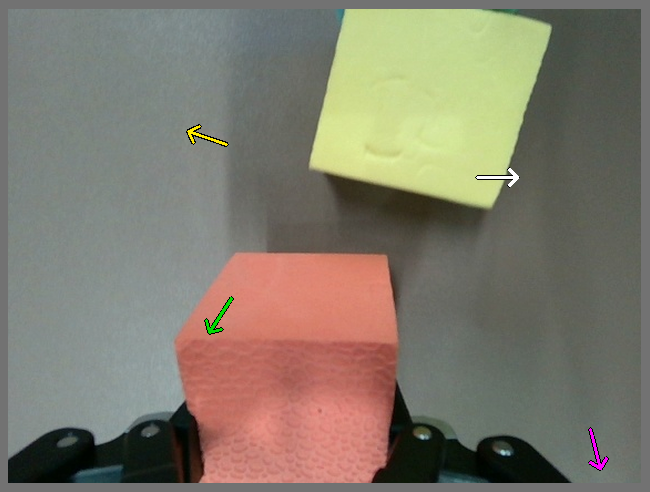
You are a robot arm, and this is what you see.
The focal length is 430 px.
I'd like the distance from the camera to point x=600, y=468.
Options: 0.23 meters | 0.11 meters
0.23 meters

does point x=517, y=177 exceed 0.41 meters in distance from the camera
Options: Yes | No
No

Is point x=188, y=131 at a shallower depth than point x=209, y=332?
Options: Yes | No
No

